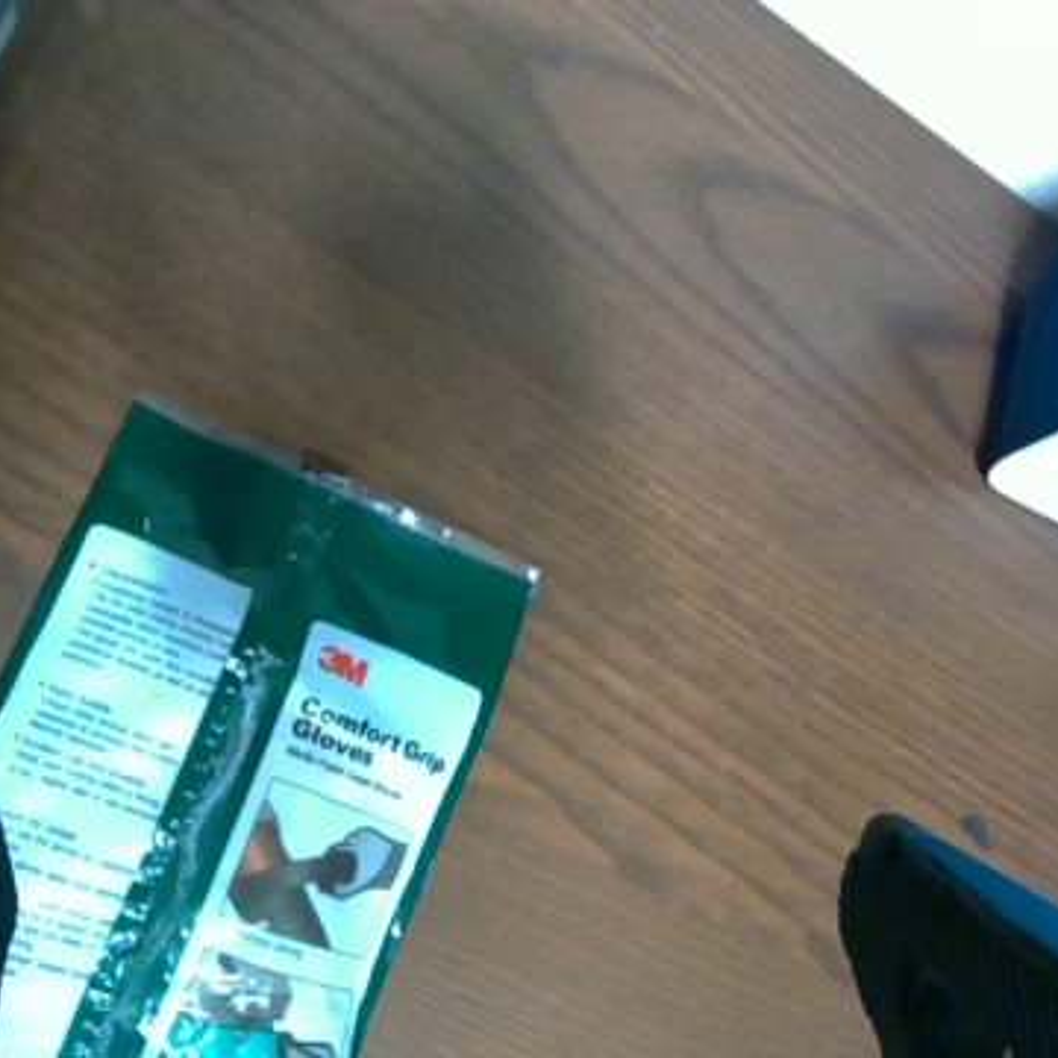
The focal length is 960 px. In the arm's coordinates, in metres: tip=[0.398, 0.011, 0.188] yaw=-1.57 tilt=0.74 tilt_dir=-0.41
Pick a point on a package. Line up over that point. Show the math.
Package: pixel (242, 709)
Where the gripper would land: (191, 778)
Gap right in the picture ≈ 0.014 m
Gap up in the picture ≈ 0.019 m
Picture right, in the arm's axes = (cos(yaw), sin(yaw)) = (cos(-1.57), sin(-1.57)) = (0.001, -1.000)
Picture up, in the arm's axes = (-sin(yaw), cos(yaw)) = (1.000, 0.001)
Move = gap right × picture right + gap up × picture up = 0.014 × (0.001, -1.000) + 0.019 × (1.000, 0.001) = (0.019, -0.014) m
Goal = tip + move = (0.398, 0.011) + (0.019, -0.014) = (0.417, -0.003) m
Distance to move = √(0.019² + (-0.014)²) = 0.024 m
Lined up already (within 0.02 m)? 0.024 ≥ 0.02, so no
